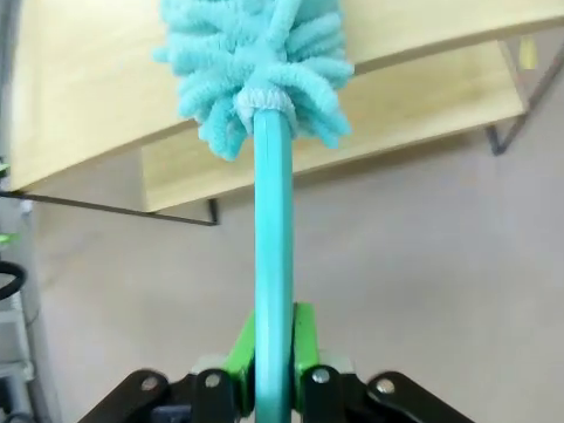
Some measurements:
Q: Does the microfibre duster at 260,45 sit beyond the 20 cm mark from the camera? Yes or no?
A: No.
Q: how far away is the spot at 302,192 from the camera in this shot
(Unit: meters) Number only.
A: 0.576
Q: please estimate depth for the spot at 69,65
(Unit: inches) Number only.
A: 11.7
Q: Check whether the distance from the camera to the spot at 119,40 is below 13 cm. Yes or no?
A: No.
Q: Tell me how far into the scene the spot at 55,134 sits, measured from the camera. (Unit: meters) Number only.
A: 0.296
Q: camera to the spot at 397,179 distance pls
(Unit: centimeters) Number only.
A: 52.8
